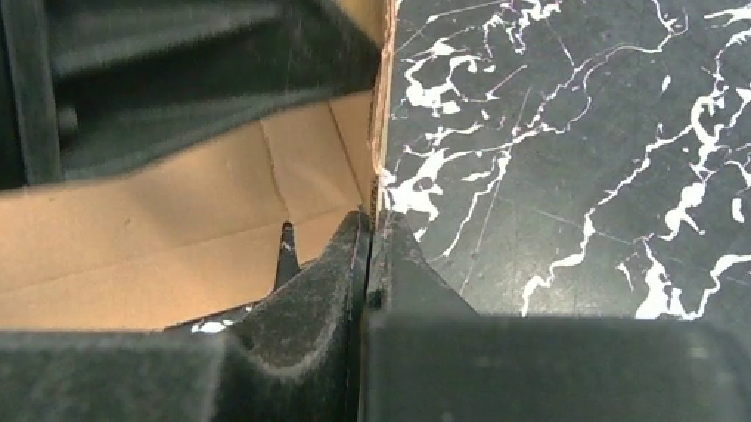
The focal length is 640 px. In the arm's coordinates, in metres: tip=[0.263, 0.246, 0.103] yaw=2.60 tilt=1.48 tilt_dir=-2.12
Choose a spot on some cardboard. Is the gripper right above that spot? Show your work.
Cardboard: at (133, 253)
Spot straight below the gripper: (360, 347)
Offset right in the image ≈ -0.082 m
Offset up in the image ≈ 0.032 m
Image right, in the arm's axes = (cos(yaw), sin(yaw)) = (cos(2.60), sin(2.60)) = (-0.857, 0.516)
Image up, in the arm's axes = (-sin(yaw), cos(yaw)) = (-0.516, -0.857)
Move = offset right × image right + offset up × image up = -0.082 × (-0.857, 0.516) + 0.032 × (-0.516, -0.857) = (0.054, -0.070) m
Target = tip + move = (0.263, 0.246) + (0.054, -0.070) = (0.317, 0.176) m
Distance to move = √(0.054² + (-0.070)²) = 0.088 m
Lined up (within 0.02 m)? 0.088 ≥ 0.02, so no
